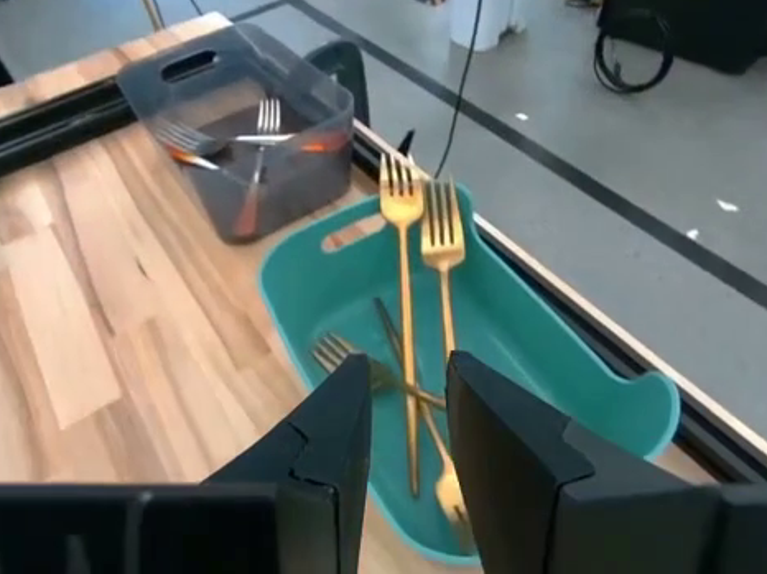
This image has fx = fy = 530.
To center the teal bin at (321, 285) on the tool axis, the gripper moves 37 mm left and 67 mm down.
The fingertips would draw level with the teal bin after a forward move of 222 mm.
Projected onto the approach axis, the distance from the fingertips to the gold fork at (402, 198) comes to 234 mm.
